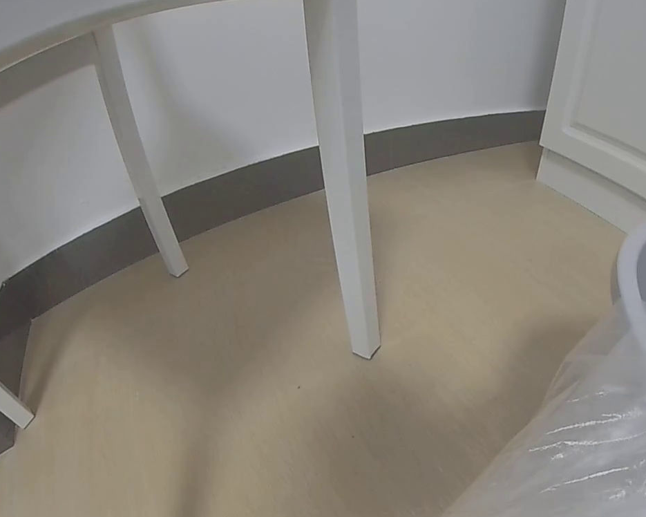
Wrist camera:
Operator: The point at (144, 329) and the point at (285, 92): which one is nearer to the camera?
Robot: The point at (144, 329).
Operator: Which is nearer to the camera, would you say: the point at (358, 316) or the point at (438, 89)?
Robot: The point at (358, 316).
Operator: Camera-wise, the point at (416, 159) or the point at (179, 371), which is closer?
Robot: The point at (179, 371).
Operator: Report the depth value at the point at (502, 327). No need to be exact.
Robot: About 41 centimetres.
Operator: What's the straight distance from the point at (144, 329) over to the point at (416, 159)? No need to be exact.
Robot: About 66 centimetres.
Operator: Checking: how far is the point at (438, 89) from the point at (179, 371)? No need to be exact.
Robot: About 74 centimetres.
